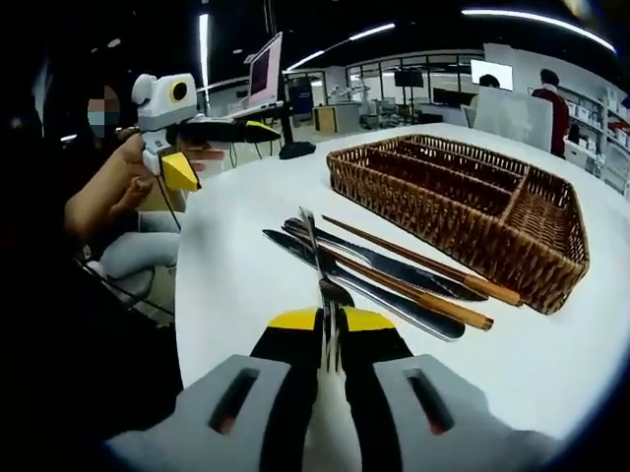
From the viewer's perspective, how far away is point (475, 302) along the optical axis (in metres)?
0.119

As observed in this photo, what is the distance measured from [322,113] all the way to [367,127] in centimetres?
110.2

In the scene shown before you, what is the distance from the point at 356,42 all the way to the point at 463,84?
9.212 feet

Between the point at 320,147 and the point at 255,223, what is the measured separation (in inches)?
16.59

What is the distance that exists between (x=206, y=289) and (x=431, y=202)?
0.224m

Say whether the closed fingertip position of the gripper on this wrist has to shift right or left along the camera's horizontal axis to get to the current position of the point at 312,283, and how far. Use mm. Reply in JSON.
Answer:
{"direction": "left", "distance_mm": 21}

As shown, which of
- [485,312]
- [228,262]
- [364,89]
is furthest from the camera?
[364,89]

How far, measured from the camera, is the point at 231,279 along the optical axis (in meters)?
0.175

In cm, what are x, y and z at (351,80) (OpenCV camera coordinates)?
(81.0, -425.2, 522.0)

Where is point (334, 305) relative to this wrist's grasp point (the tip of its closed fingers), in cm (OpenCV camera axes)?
(-0.5, 0.6, 1.6)

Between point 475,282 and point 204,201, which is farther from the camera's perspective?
point 204,201

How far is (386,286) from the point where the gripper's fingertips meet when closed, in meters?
0.045

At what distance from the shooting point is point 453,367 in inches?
3.28

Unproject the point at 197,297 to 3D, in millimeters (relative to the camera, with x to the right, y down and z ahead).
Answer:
(-117, 70, 156)

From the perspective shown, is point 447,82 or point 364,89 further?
point 364,89

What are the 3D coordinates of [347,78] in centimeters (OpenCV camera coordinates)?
(68.9, -429.7, 518.3)

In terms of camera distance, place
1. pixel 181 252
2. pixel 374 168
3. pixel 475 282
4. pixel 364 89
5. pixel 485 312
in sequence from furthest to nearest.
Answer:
pixel 364 89
pixel 374 168
pixel 181 252
pixel 475 282
pixel 485 312

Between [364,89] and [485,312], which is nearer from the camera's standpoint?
[485,312]

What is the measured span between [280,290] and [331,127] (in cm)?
474.7

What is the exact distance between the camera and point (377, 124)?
438.8 cm

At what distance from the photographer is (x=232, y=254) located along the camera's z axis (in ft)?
0.687

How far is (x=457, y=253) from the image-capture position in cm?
16.3

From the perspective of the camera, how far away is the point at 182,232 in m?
0.270

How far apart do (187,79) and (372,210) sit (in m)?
0.290

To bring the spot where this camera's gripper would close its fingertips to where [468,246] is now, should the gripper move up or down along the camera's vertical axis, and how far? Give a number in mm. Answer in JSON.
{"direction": "up", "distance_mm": 33}

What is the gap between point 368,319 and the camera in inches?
3.68

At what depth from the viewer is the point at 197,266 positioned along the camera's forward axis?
7.69 inches
